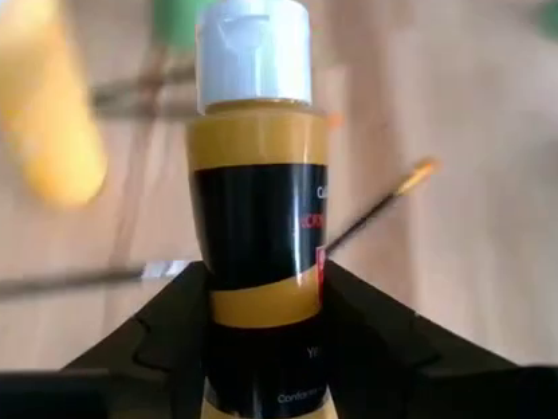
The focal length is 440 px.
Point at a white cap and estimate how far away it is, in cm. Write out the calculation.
Location: (252, 59)
Edge pixels: (198, 55), (309, 47)
Span in the image = sqrt((309 - 198)**2 + (55 - 47)**2) = 111 px
True span ~ 2.5 cm
Depth = focal length * true span / span in the image = 440 * 2.5 / 111 = 9.9 cm
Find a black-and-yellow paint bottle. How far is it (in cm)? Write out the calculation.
Location: (256, 138)
Edge pixels: (196, 221), (324, 217)
Span in the image = sqrt((324 - 196)**2 + (221 - 217)**2) = 128 px
True span ~ 2.8 cm
Depth = focal length * true span / span in the image = 440 * 2.8 / 128 = 9.6 cm
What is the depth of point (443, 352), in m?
0.061
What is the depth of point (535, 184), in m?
0.307
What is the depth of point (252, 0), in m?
0.092
